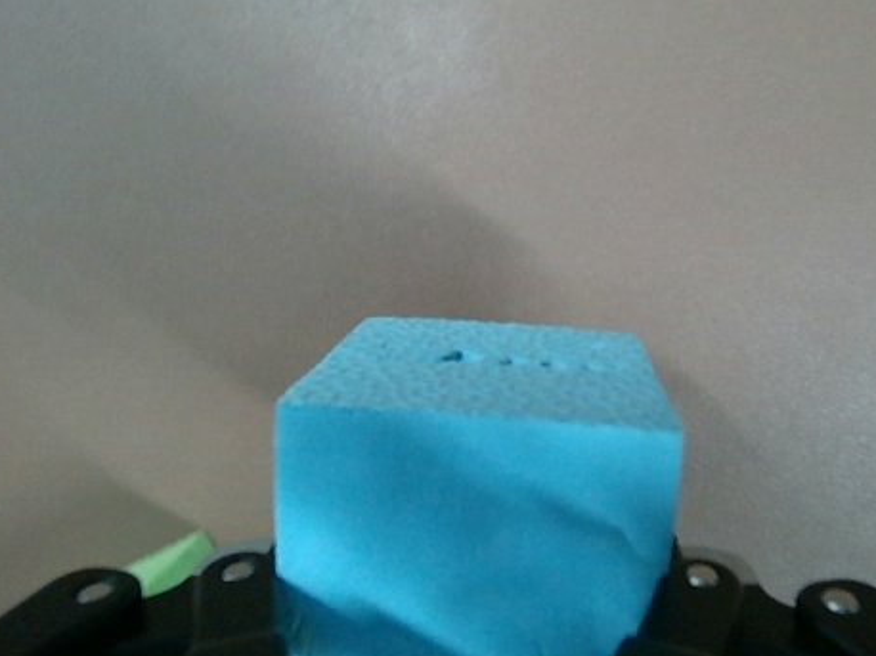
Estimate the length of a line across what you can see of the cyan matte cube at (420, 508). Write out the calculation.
Physical size ≈ 5.7 cm
Endpoints: (276, 508), (674, 508)
Apparent size = 674 − 276 = 398 px
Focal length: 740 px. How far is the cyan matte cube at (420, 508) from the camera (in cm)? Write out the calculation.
Distance from the camera = focal length × physical size / apparent size = 740 × 5.7 / 398 = 10.6 cm
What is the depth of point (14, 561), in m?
0.226
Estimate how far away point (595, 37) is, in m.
0.209
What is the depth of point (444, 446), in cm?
10.4
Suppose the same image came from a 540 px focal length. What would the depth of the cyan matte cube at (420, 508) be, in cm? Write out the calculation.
Distance from the camera = focal length × physical size / apparent size = 540 × 5.7 / 398 = 7.7 cm
